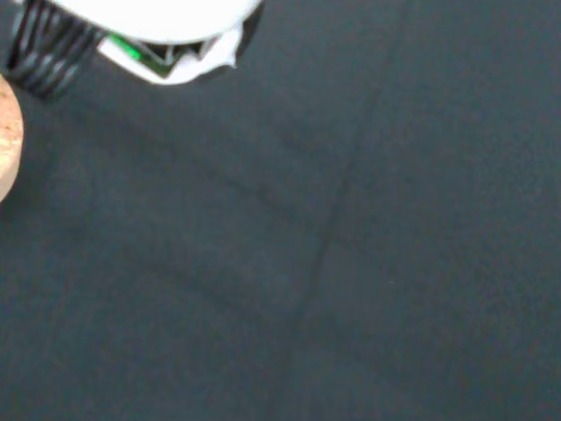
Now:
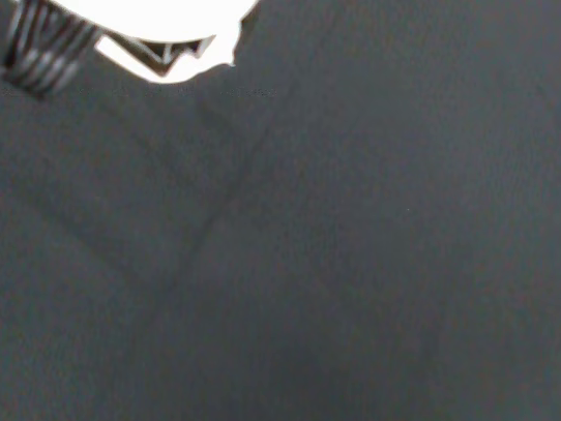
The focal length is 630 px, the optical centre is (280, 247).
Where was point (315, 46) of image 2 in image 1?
[386, 54]
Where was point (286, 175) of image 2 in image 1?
[390, 185]
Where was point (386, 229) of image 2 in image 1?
[519, 216]
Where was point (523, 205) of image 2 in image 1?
out of view
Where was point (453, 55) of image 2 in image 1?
[540, 25]
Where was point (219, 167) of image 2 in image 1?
[319, 192]
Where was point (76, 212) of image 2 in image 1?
[189, 265]
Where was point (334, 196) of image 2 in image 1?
[449, 194]
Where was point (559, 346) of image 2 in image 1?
out of view
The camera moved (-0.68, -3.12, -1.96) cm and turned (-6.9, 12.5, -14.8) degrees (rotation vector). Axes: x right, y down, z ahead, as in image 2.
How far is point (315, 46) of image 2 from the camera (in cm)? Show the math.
Match in image 1: (386, 54)
Lens distortion: small
Corrected for the turn = (386, 54) rotated by (6.9, -12.5, 14.8) degrees = (307, -10)
Shift in y = -10 − 46 = -56 px
Pixels from centre = -10 − 247 = -257 px
Depth = (focal length × move down − pixels from centre × move ahead) / shift = (630 × (-3.12) − (-257) × (-1.96)) / (-56) = (-1965.6 − 503.72) / (-56) = -2469.32 / (-56) = 44.1 cm
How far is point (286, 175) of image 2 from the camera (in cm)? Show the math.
Match in image 1: (390, 185)
Lens distortion: small
Corrected for the turn = (390, 185) rotated by (6.9, -12.5, 14.8) degrees = (275, 122)
Shift in y = 122 − 175 = -53 px
Pixels from centre = 122 − 247 = -125 px
Depth = (focal length × move down − pixels from centre × move ahead) / shift = (630 × (-3.12) − (-125) × (-1.96)) / (-53) = (-1965.6 − 245) / (-53) = -2210.6 / (-53) = 41.7 cm
